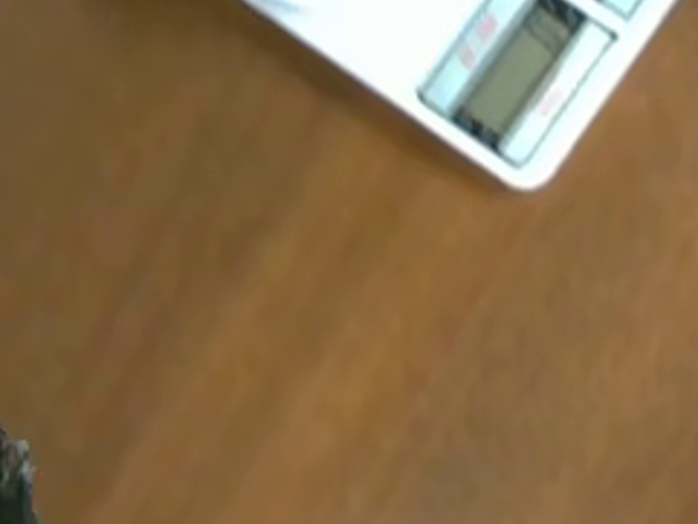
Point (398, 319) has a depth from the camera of 15.5in.
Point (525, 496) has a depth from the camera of 14.8in.
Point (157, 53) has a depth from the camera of 17.1in.
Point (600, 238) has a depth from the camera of 14.6in.
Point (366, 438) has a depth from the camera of 15.6in.
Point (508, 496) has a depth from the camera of 14.9in.
